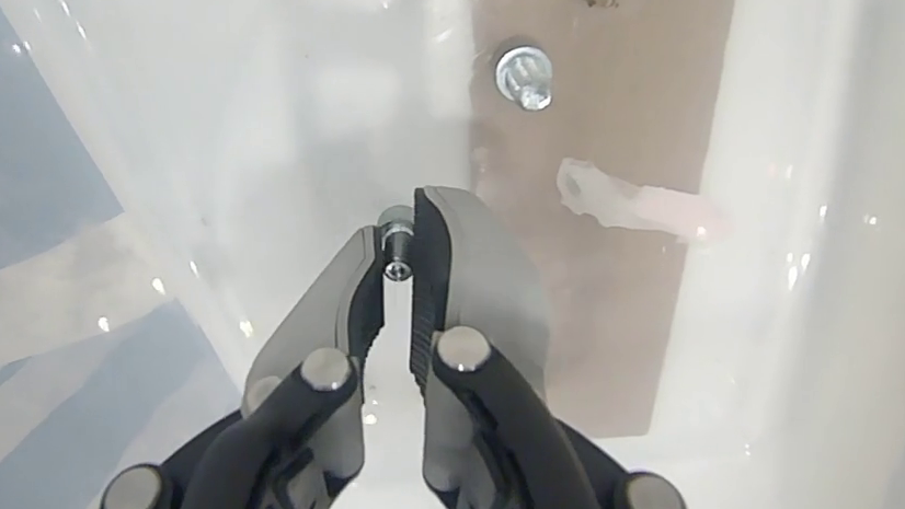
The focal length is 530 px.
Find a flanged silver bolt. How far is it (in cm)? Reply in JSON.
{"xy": [524, 77], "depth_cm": 12.1}
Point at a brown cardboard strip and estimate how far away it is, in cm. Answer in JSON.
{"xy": [627, 0], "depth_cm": 11.6}
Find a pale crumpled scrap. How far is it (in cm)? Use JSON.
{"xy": [640, 205], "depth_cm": 14.2}
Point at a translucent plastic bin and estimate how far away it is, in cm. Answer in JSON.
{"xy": [871, 218], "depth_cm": 14.5}
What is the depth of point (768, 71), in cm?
12.4
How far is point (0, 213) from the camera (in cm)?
9.8
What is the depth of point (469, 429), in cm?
8.4
